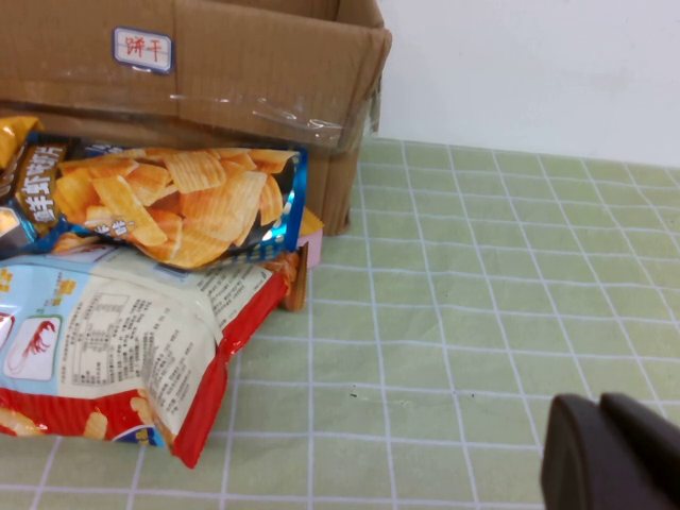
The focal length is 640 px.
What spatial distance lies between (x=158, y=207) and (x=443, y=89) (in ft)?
1.238

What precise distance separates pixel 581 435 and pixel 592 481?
0.011 m

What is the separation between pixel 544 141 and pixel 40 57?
499mm

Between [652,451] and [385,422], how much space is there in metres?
0.324

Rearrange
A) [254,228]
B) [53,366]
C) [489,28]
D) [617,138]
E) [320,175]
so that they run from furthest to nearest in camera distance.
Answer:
[617,138] > [489,28] > [320,175] > [254,228] > [53,366]

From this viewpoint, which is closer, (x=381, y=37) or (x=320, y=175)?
(x=381, y=37)

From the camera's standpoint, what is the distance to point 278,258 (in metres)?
0.431

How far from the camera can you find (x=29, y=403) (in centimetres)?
35.0

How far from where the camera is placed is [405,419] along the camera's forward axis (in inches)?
16.32

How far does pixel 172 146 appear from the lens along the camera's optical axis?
18.64 inches

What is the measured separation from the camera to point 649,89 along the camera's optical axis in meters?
0.661

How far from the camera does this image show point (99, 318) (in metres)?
0.351

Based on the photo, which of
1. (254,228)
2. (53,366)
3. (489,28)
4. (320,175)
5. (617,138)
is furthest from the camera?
(617,138)

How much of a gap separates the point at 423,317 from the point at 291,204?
0.148m

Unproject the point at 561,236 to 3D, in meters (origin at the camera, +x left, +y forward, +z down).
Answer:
(-0.207, 0.603, -0.030)

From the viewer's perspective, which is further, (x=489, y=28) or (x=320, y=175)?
(x=489, y=28)

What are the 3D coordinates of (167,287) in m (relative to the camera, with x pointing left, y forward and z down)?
(0.098, 0.370, 0.011)

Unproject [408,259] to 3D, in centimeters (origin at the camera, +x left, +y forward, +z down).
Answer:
(-5.9, 54.3, -0.8)

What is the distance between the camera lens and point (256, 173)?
408 millimetres

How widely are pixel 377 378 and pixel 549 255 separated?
0.230m

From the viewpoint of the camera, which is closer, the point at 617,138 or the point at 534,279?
the point at 534,279

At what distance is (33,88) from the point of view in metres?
0.443

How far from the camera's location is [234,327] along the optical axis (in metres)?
0.391
